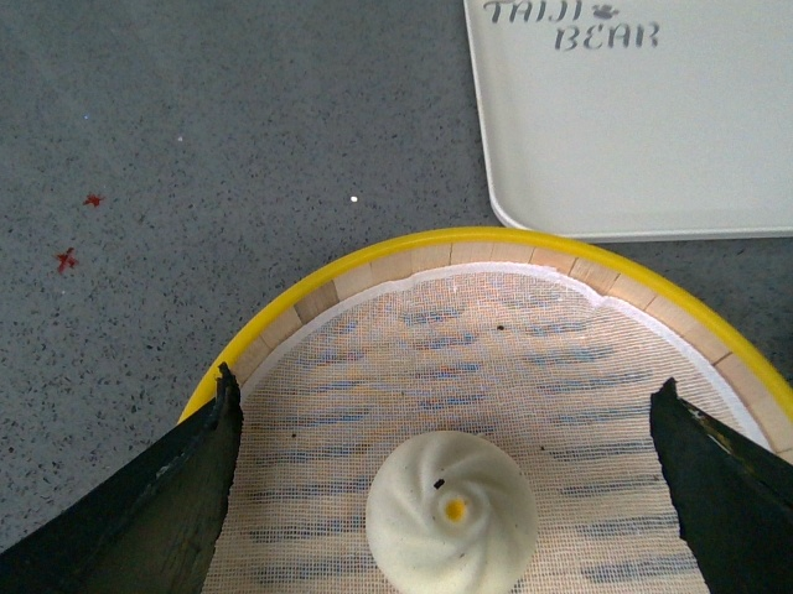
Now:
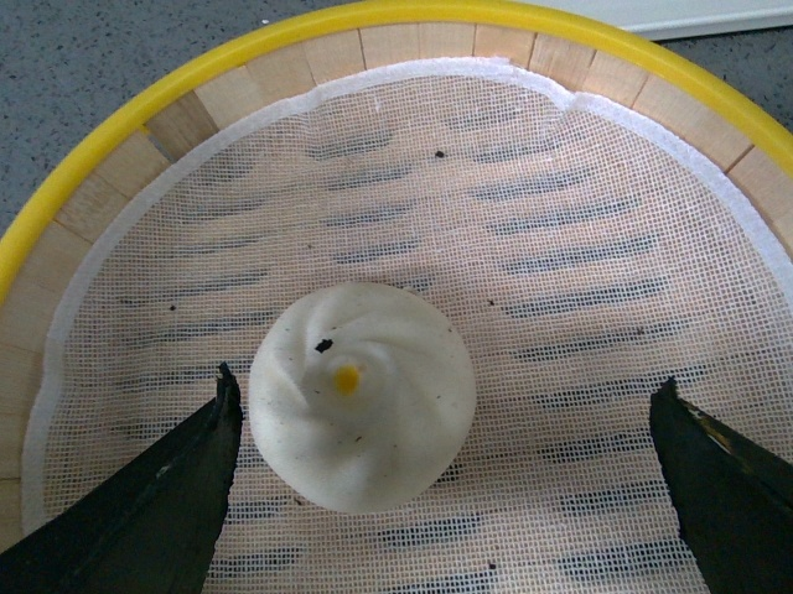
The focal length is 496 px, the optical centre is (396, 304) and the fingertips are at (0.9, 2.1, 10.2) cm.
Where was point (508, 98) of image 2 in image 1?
[553, 291]
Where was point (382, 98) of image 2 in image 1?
[459, 283]
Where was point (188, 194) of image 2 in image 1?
[309, 345]
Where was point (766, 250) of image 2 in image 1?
[745, 425]
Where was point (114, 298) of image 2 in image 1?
[250, 425]
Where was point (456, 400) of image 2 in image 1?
[527, 528]
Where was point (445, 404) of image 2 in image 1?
[520, 531]
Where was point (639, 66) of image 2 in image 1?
[651, 288]
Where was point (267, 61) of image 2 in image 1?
[385, 260]
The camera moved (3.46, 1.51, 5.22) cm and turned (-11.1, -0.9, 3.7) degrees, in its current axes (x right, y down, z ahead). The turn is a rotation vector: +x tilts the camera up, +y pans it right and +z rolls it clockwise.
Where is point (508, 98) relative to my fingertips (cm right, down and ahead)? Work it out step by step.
Match in image 1: (553, 291)
Lens distortion: small
Corrected for the turn = (553, 291) rotated by (11.1, 0.9, -3.7) degrees = (562, 182)
Disparity in y = 182 − 98 = 84 px
Pixels from centre = 182 − 304 = -122 px
Depth = (focal length × move down − pixels from centre × move ahead) / disparity = (496 × 1.51 − (-122) × 5.22) / 84 = (748.96 − (-636.84)) / 84 = 1385.8 / 84 = 16.5 cm
Right of the camera = (x − centre x) × depth / focal length = (508 − 396) × 16.5 / 496 = 3.7 cm
Down from the camera = (y − centre y) × depth / focal length = (98 − 304) × 16.5 / 496 = -6.9 cm
From the fingertips = (right, down, depth) − fingertips = (3.7, -6.9, 16.5) − (0.9, 2.1, 10.2) = (2.8, -9.0, 6.3) cm
Between the fingers? no
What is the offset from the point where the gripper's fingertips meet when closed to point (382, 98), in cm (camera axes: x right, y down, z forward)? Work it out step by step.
Match in image 1: (459, 283)
Lens distortion: small
Corrected for the turn = (459, 283) rotated by (11.1, 0.9, -3.7) degrees = (464, 180)
Disparity in x = 464 − 382 = 82 px
Pixels from centre = 464 − 396 = 68 px
Depth = (focal length × move right − pixels from centre × move ahead) / disparity = (496 × 3.46 − 68 × 5.22) / 82 = (1716.16 − 354.96) / 82 = 1361.2 / 82 = 16.6 cm
Right of the camera = (x − centre x) × depth / focal length = (382 − 396) × 16.6 / 496 = -0.5 cm
Down from the camera = (y − centre y) × depth / focal length = (98 − 304) × 16.6 / 496 = -6.9 cm
From the fingertips = (right, down, depth) − fingertips = (-0.5, -6.9, 16.6) − (0.9, 2.1, 10.2) = (-1.4, -9.0, 6.4) cm
Between the fingers? no
